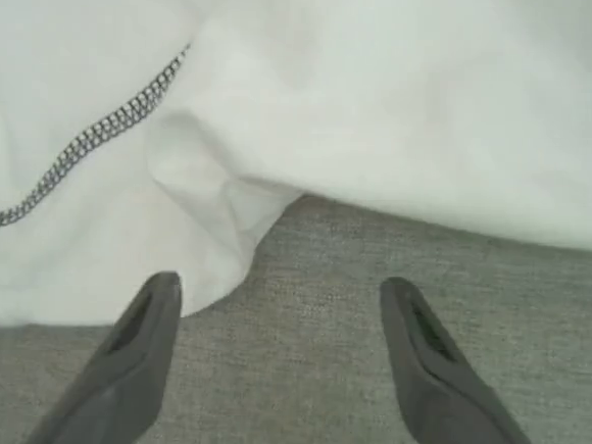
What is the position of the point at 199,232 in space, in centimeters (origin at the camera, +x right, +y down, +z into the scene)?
(-2.9, 0.3, 15.4)

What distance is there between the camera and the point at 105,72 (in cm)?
16.4

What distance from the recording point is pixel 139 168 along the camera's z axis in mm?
157

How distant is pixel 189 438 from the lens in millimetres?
140

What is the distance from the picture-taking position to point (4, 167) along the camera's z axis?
0.545 ft

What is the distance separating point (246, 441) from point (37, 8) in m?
0.159

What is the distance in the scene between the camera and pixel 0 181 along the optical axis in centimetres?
16.5

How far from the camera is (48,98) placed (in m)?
0.167

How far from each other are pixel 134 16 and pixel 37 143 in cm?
5.3

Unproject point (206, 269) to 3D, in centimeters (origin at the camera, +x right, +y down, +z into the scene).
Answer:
(-2.7, 1.5, 15.4)

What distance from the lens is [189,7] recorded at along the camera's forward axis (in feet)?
0.524

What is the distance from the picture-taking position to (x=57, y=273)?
0.526 feet

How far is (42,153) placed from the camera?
0.541ft

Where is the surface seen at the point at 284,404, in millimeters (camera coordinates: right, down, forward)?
(-3, 49, 135)
